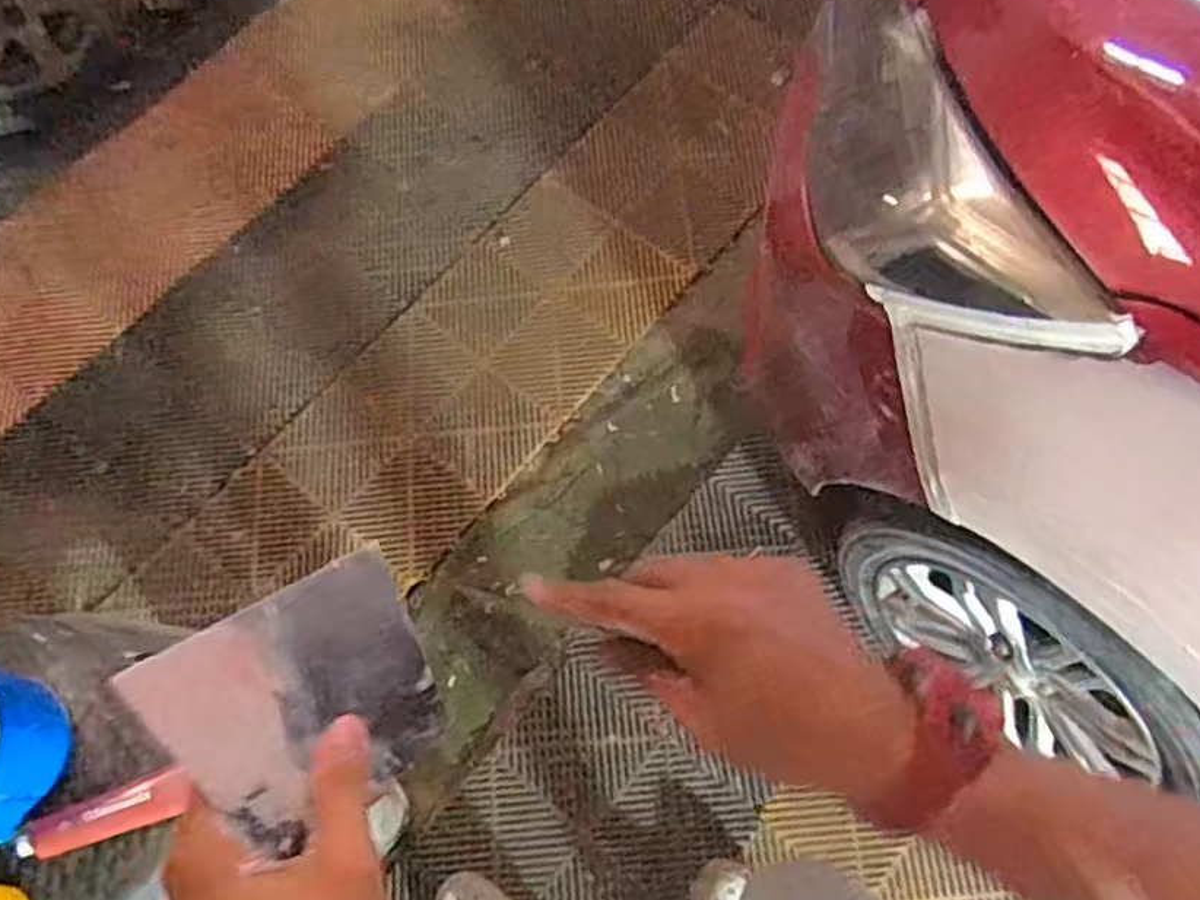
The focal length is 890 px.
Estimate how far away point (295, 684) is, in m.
0.389
